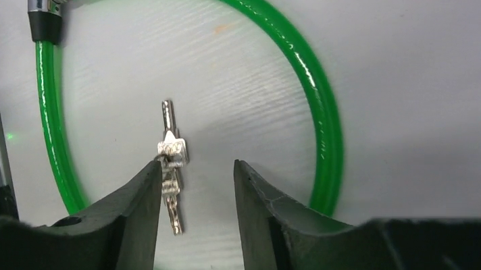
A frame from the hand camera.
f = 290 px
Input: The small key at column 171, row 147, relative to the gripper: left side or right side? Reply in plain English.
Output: The small key at column 171, row 147 is positioned to the gripper's left.
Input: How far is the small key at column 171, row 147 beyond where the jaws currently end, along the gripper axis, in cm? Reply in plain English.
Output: In the gripper's forward direction, the gap from the tips to the small key at column 171, row 147 measures 2.3 cm.
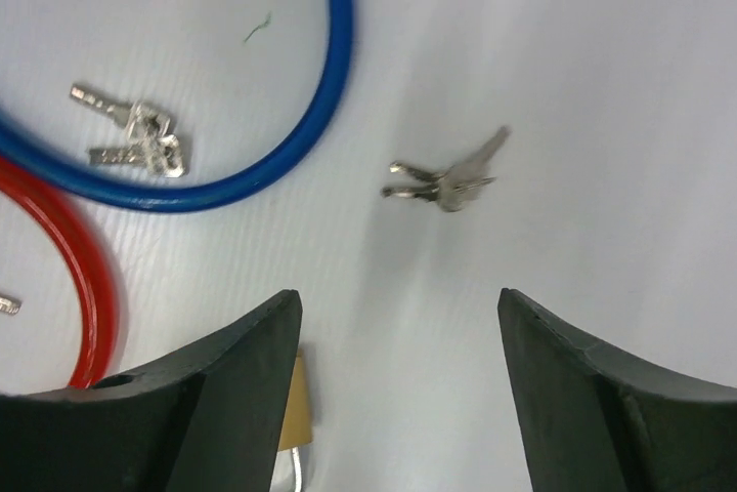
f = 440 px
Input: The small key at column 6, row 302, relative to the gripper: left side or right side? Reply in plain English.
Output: The small key at column 6, row 302 is positioned to the gripper's left.
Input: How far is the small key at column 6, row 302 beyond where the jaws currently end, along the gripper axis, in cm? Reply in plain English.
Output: In the gripper's forward direction, the gap from the tips to the small key at column 6, row 302 measures 2.6 cm.
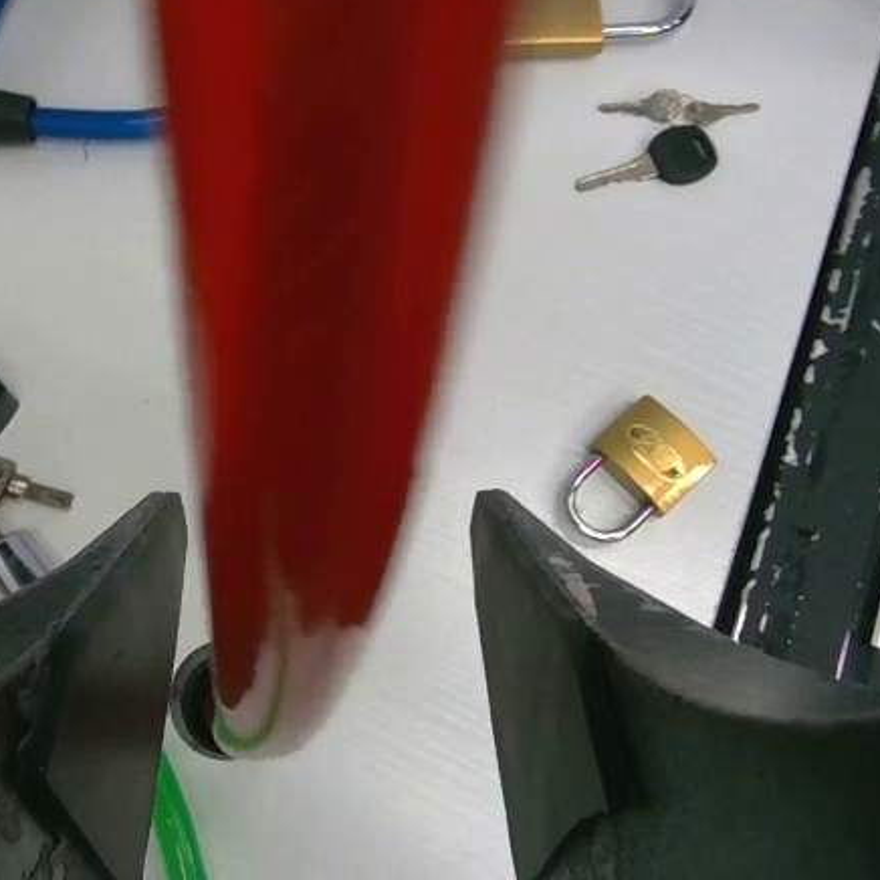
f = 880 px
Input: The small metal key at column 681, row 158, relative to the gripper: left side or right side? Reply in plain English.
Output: The small metal key at column 681, row 158 is positioned to the gripper's right.
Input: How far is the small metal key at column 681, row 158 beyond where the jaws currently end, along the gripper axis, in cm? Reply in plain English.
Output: In the gripper's forward direction, the gap from the tips to the small metal key at column 681, row 158 measures 23.8 cm.
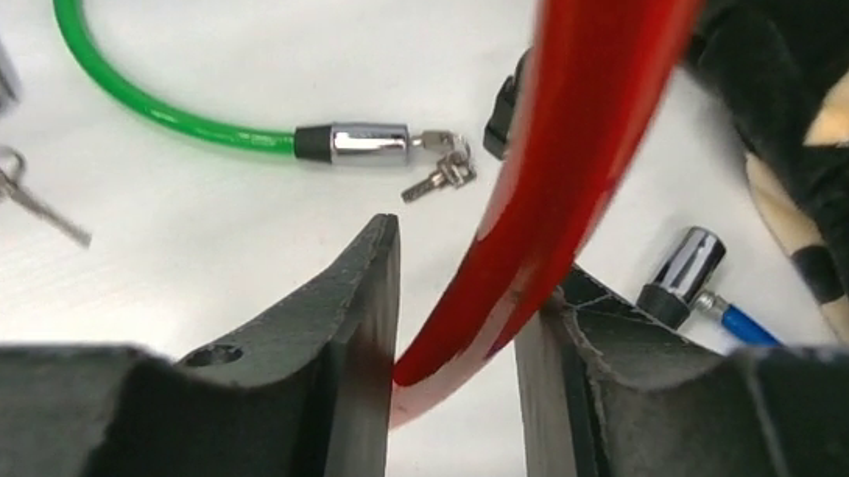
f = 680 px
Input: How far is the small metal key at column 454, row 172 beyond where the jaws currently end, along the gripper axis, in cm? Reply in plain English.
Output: In the gripper's forward direction, the gap from the tips to the small metal key at column 454, row 172 measures 13.5 cm.
